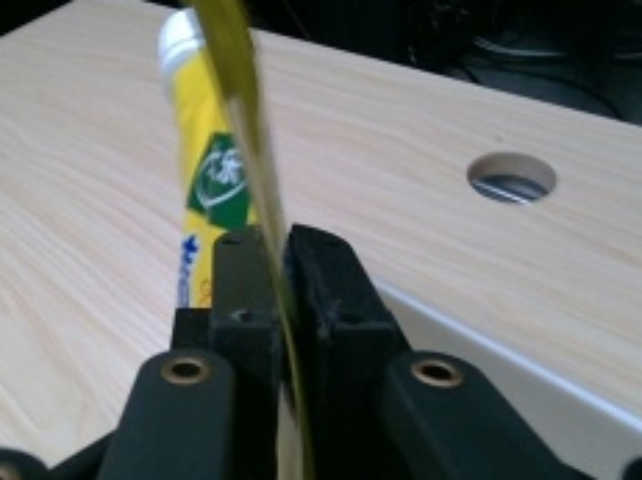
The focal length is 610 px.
Prompt: Depth reading at the spot at (507,425)? (Unit: cm) Return JSON.
Response: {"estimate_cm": 6.5}

Prompt: distance camera the spot at (220,434)
(Unit: cm) Return JSON.
Response: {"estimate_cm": 5.9}

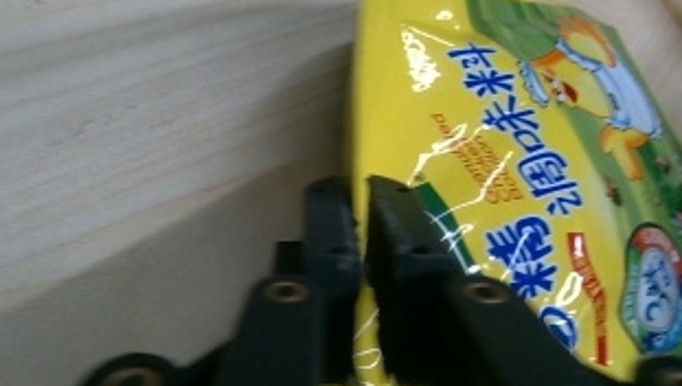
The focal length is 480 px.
Prompt: Depth reading at the spot at (584,18)? (Unit: cm) Return JSON.
Response: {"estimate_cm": 20.3}

Prompt: distance camera the spot at (216,115)
(Unit: cm) Return JSON.
Response: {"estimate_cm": 12.1}

